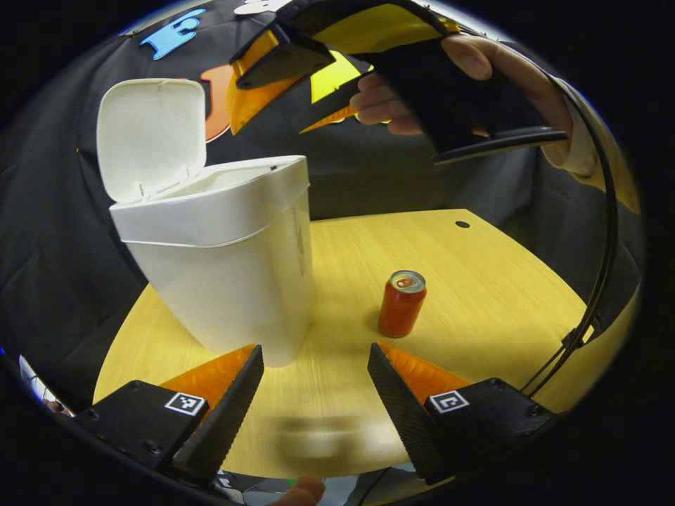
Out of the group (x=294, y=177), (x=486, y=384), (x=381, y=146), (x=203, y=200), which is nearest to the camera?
(x=486, y=384)

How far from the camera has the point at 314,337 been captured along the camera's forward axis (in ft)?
1.105

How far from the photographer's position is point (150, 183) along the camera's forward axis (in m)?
0.196

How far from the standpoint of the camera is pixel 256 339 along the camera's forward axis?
234mm

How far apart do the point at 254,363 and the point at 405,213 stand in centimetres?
71.5

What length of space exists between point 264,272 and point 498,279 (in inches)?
21.57

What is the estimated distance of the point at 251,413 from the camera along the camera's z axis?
211 mm

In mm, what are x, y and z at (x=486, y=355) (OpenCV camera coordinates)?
(258, 193, 282)

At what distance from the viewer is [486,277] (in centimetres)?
46.5

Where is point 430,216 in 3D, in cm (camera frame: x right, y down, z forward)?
(32.7, -14.7, 73.0)

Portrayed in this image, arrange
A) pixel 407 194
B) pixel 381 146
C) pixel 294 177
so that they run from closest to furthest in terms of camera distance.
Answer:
pixel 294 177, pixel 381 146, pixel 407 194

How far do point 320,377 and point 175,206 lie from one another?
0.966 ft

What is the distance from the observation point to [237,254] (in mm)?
159

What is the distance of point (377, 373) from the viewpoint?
0.399ft

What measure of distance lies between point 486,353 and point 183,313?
1.538ft

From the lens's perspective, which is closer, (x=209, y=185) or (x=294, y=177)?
(x=294, y=177)

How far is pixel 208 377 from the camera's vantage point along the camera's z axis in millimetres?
86

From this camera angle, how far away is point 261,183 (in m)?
0.154

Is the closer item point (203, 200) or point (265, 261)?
point (203, 200)

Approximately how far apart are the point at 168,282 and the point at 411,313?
311 millimetres

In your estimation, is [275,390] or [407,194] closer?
[275,390]

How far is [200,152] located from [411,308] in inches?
16.36

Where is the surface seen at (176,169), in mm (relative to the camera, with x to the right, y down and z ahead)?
(-222, -137, 235)
